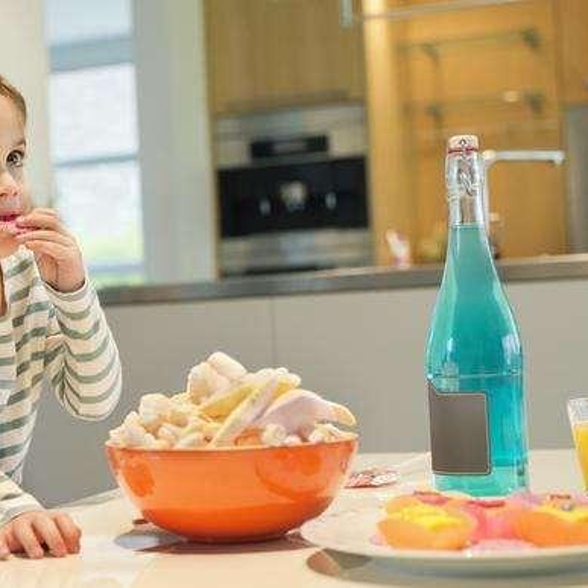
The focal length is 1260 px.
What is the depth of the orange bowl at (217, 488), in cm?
84.9
